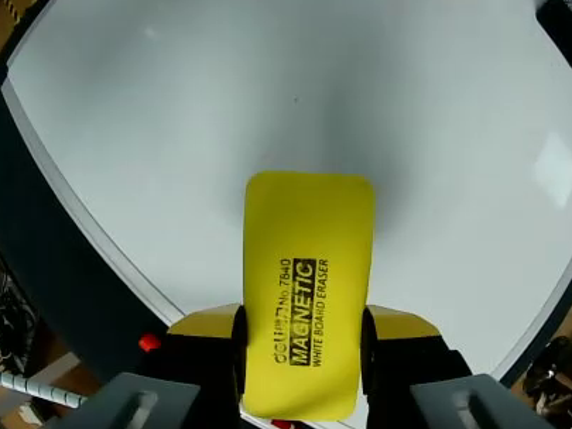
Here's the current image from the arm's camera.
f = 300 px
camera-to-point at (x=523, y=99) distance:
16.7 centimetres
camera-to-point at (x=332, y=244) distance:
10.1 centimetres
camera-to-point at (x=99, y=294) distance:
20.0 centimetres
camera-to-point at (x=260, y=285) distance:
10.1 centimetres
camera-to-point at (x=273, y=417) distance:
10.3 centimetres
camera-to-point at (x=329, y=112) distance:
17.8 centimetres
measured distance the point at (x=260, y=285) to the point at (x=329, y=112):
12.3 centimetres
